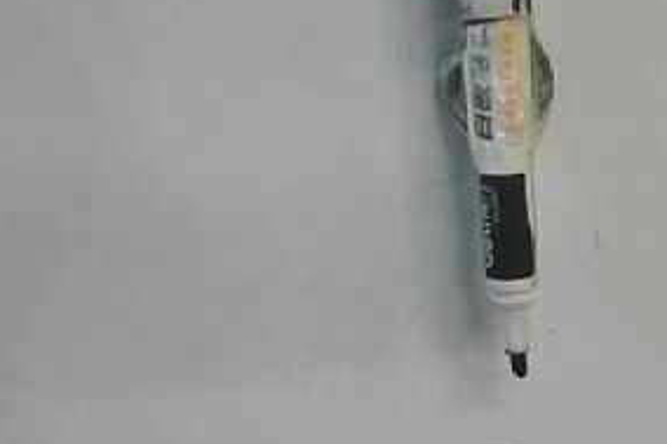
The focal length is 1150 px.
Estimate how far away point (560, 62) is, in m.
0.299
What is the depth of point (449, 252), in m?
0.318
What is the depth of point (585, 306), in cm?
32.6
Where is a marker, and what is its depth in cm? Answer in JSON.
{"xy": [499, 69], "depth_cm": 27.6}
